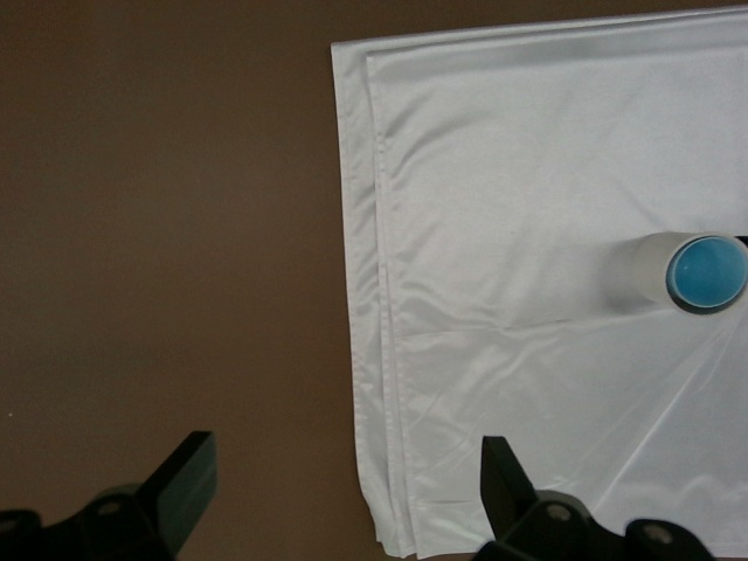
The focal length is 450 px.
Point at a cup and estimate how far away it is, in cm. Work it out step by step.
Location: (694, 274)
Opposite edges: (689, 234), (689, 312)
Span in pixels = 312 - 234 = 78 px
Actual span ≈ 8.5 cm
Distance from the camera = focal length · actual span / span in pixels = 450 · 8.5 / 78 = 49.0 cm
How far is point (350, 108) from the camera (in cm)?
56.0
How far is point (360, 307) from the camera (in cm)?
60.0
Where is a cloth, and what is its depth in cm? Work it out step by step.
Location: (510, 154)
Opposite edges: (540, 24), (542, 487)
Span in pixels = √((542 - 540)² + (487 - 24)²) = 463 px
Actual span ≈ 59.6 cm
Distance from the camera = focal length · actual span / span in pixels = 450 · 59.6 / 463 = 57.9 cm
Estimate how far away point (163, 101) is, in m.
0.574
